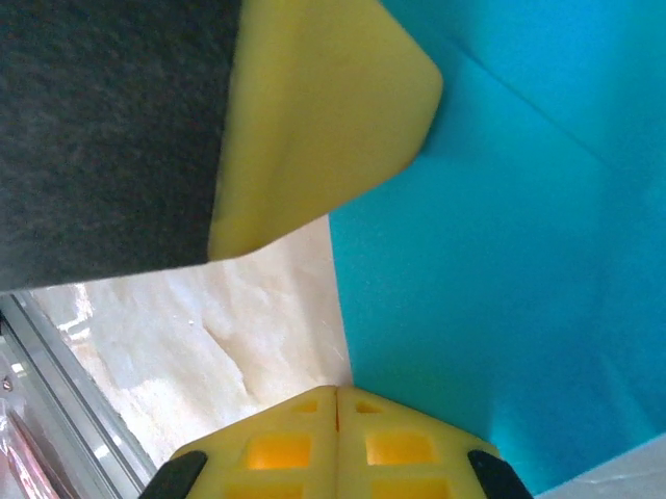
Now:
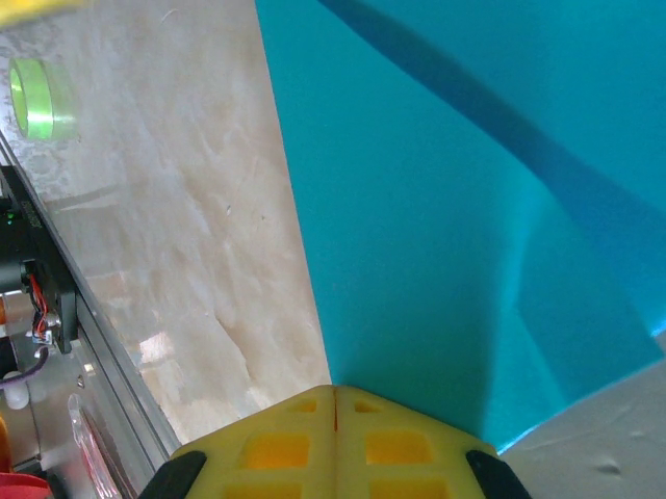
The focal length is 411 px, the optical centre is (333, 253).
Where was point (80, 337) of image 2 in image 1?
[5, 333]
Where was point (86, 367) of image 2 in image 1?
[15, 367]
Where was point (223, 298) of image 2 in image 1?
[214, 307]
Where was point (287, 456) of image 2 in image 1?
moved
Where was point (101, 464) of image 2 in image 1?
[38, 473]
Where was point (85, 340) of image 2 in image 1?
[12, 337]
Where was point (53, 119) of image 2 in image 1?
out of view
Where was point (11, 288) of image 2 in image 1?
out of view
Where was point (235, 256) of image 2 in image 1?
[235, 263]
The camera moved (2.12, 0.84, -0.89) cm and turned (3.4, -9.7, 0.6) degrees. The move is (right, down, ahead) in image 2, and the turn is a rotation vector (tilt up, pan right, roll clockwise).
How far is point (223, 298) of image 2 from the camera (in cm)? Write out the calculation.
Same point in image 1: (214, 307)
Lens distortion: small
With the camera's turn undone = (214, 307) rotated by (-3.4, 9.7, -0.6) degrees = (286, 331)
Parallax in x = 286 - 223 = 63 px
Pixels from centre = 286 - 333 = -47 px
Depth = (focal length * move right - pixels from centre * move ahead) / parallax = (411 * 2.12 - (-47) * (-0.89)) / 63 = (871.32 - 41.83) / 63 = 829.49 / 63 = 13.2 cm
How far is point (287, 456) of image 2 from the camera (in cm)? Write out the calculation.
Same point in image 1: it moved, so can't triangulate
Estimated depth: about 7.1 cm
